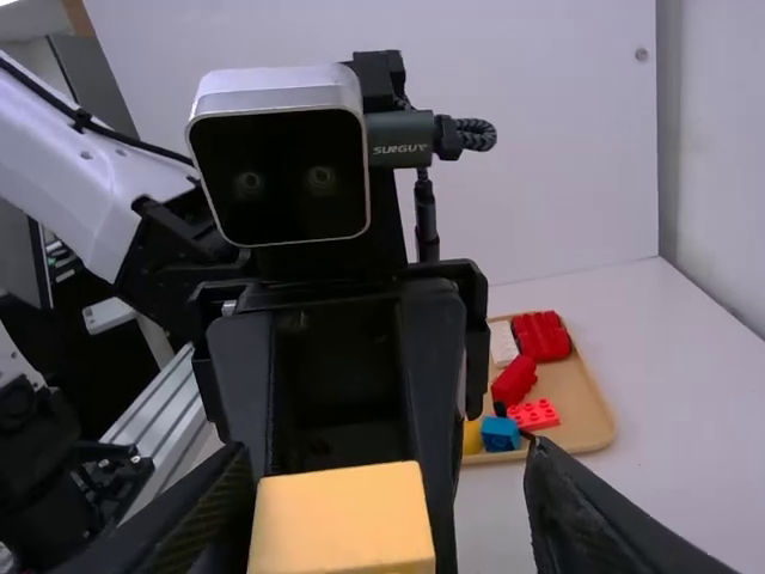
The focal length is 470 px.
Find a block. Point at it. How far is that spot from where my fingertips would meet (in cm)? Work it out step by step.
Where the fingertips would meet: at (387, 464), depth ≈ 9.5 cm
Block: at (343, 520), depth ≈ 8.5 cm
Forward = object depth − fingertip depth = 8.5 − 9.5 = -1.0 cm
Right of the fingertips ≈ -0.8 cm
Down from the fingertips ≈ 0.7 cm
Total distance = √(forward² + right² + down²) = √((-1.0)² + (-0.8)² + 0.7²) = 1.5 cm
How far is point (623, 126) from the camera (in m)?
0.676
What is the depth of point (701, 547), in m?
0.337
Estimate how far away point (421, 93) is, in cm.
67.6
